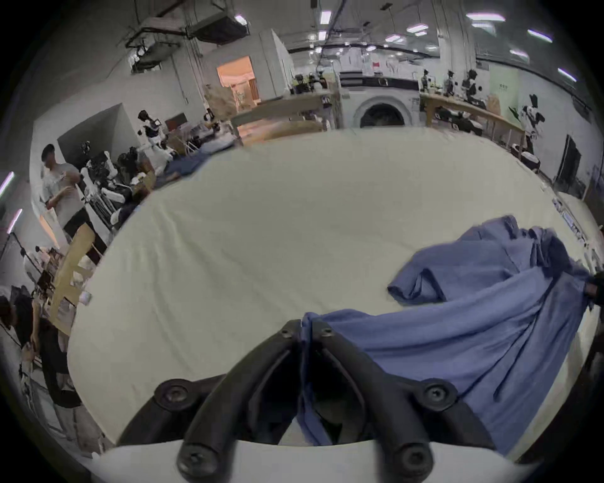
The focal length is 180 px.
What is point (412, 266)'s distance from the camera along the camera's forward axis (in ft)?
0.63

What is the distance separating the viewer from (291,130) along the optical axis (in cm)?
138.8

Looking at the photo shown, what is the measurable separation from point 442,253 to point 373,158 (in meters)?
0.35

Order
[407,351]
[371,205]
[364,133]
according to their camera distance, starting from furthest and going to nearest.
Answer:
[364,133] → [371,205] → [407,351]

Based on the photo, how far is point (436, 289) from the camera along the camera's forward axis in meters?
0.16

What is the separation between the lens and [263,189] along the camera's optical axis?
403mm

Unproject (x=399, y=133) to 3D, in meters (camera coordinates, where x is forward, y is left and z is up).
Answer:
(0.591, -0.405, 0.455)

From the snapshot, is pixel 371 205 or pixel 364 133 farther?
pixel 364 133

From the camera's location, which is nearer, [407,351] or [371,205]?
[407,351]

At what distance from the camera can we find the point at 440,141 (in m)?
0.50

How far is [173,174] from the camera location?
2.093 feet

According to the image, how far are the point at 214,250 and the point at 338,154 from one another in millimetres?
422

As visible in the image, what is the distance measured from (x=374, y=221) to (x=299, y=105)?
1206 mm

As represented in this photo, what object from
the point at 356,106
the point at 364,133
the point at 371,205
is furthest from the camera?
the point at 356,106

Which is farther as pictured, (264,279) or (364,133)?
(364,133)

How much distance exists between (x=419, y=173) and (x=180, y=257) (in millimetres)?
560

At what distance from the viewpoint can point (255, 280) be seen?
0.24 metres

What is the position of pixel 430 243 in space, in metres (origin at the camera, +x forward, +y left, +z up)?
(0.223, -0.190, -0.003)

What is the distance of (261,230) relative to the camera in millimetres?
304

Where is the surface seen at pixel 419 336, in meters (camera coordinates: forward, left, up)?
(0.123, -0.104, -0.084)

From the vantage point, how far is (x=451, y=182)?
314 millimetres

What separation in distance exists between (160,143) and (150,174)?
0.82m

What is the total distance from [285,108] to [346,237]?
4.033 feet
